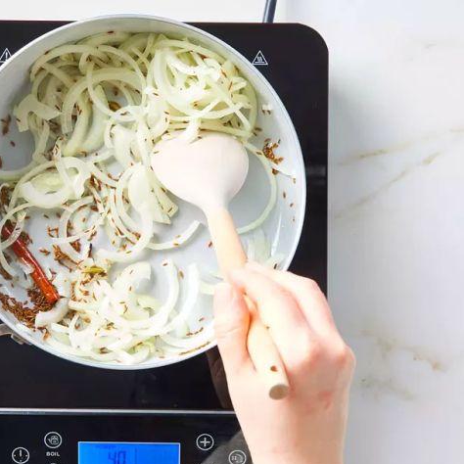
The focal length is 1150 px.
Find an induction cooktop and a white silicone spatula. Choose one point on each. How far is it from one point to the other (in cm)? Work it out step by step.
Induction cooktop: at (80, 404), depth: about 85.6 cm
White silicone spatula: at (212, 194), depth: about 81.4 cm
Difference in the image plane: about 18.2 cm
Depth difference = 85.6 - 81.4 = 4.2 cm
Total distance = sqrt(difference in the image plane^2 + depth difference^2) = sqrt(18.2^2 + 4.2^2) = 18.7 cm
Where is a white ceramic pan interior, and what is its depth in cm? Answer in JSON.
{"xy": [19, 157], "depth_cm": 87.2}
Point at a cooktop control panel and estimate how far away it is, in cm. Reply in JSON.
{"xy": [93, 454], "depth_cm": 85.4}
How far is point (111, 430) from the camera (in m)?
0.855
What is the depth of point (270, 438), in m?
0.702
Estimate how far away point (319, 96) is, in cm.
86.5
